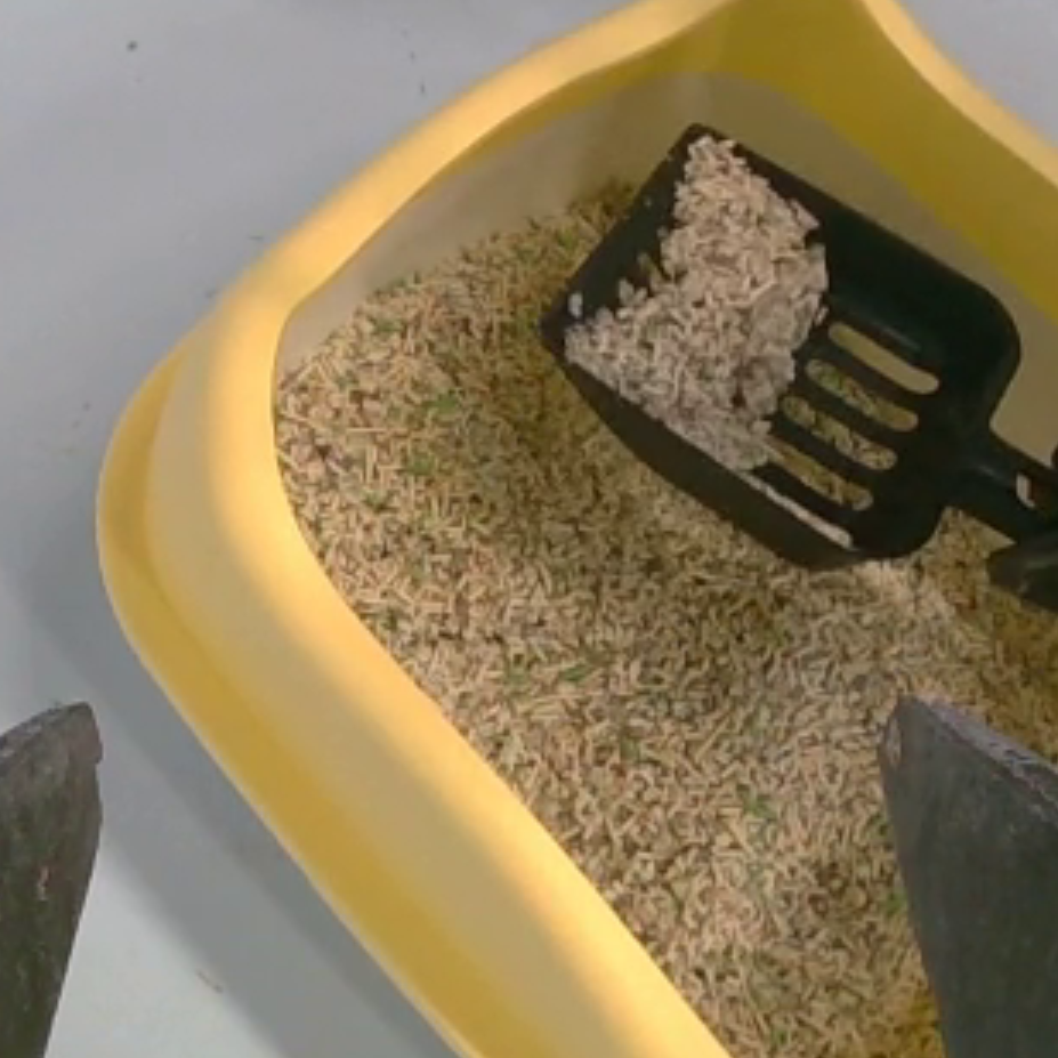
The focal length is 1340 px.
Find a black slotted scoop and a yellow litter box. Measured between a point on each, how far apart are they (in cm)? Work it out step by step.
Black slotted scoop: pixel (888, 446), depth ≈ 36.8 cm
Yellow litter box: pixel (775, 46), depth ≈ 37.2 cm
Offset across the image ≈ 11.6 cm
Depth offset = 37.2 - 36.8 = 0.4 cm
Straight-line distance = √(offset across the image² + depth offset²) = √(11.6² + 0.4²) = 11.6 cm
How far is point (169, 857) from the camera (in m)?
0.389
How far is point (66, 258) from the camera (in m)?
0.445
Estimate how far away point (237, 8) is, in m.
0.489
